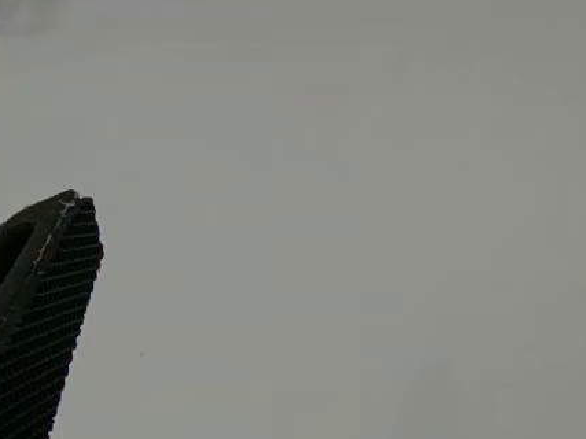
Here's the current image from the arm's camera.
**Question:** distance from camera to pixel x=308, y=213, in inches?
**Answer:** 14 inches

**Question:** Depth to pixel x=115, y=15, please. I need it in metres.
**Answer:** 0.51 metres

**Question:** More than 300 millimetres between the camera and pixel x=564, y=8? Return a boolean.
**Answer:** true

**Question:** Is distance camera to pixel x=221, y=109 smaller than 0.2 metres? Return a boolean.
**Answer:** false

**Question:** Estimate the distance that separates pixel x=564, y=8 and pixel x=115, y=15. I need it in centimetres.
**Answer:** 24 centimetres

